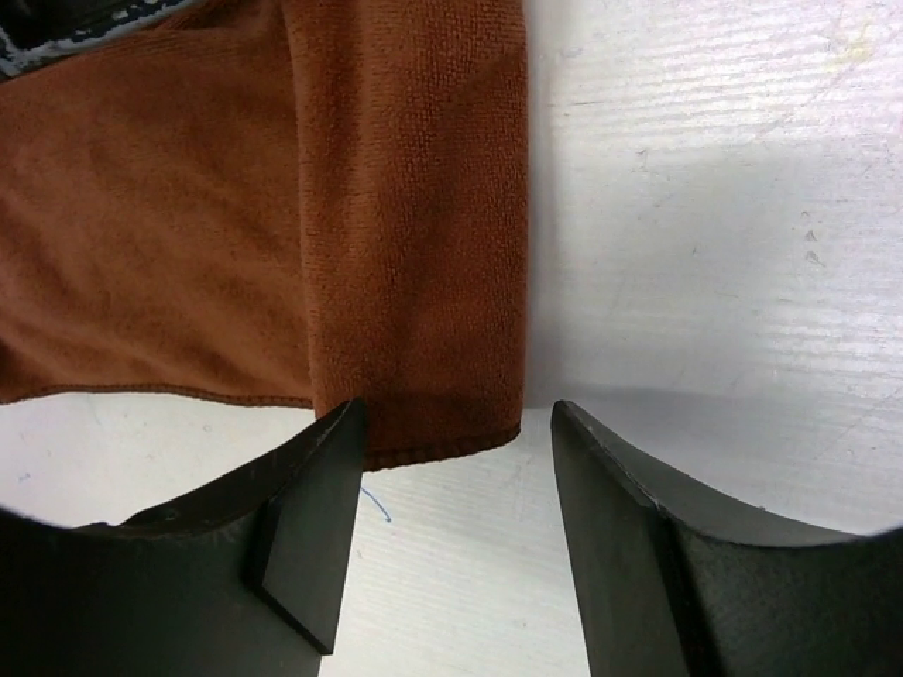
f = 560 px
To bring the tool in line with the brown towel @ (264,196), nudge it left.
